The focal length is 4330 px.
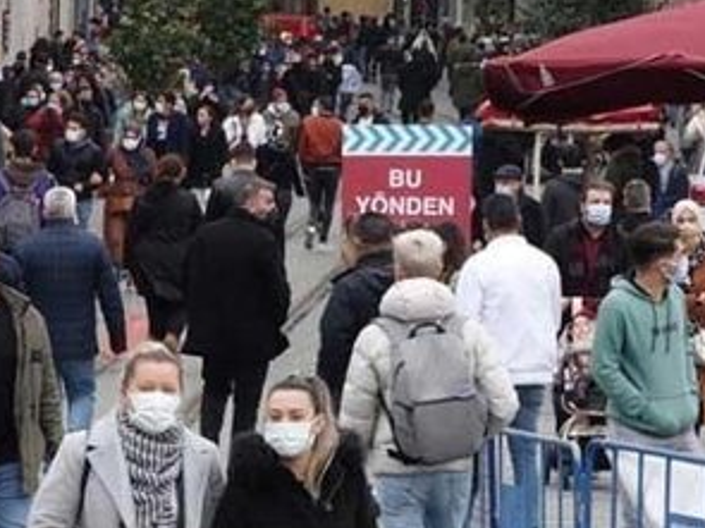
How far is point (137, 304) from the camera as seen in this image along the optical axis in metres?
33.8

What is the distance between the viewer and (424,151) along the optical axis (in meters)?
24.5

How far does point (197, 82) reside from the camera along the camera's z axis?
59578mm

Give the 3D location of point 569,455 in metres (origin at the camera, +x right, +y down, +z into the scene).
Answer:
(0.79, 0.69, 15.69)

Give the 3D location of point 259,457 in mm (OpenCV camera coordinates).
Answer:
(-267, 555, 12426)

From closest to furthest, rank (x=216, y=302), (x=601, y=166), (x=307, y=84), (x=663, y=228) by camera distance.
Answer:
(x=663, y=228) → (x=216, y=302) → (x=601, y=166) → (x=307, y=84)

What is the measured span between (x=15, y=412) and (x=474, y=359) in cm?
158

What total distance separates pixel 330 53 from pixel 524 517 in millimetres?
58344

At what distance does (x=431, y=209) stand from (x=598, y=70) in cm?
160

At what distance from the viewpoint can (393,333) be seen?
48.6ft

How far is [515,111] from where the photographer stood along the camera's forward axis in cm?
2459

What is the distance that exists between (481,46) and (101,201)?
3326 cm

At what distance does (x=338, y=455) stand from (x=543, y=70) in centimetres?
1138

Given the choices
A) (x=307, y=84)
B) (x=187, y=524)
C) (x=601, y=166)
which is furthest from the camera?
(x=307, y=84)

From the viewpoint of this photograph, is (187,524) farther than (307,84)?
No

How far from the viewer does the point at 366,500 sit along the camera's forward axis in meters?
12.6

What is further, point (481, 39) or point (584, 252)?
point (481, 39)

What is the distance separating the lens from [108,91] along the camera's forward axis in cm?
5482

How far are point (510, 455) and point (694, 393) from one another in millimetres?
1062

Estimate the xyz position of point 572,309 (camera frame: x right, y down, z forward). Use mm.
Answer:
(1162, 240, 22921)

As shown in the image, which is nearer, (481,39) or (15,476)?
(15,476)

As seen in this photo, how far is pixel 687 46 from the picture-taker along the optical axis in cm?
2301

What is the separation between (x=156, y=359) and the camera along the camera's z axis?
12.7m
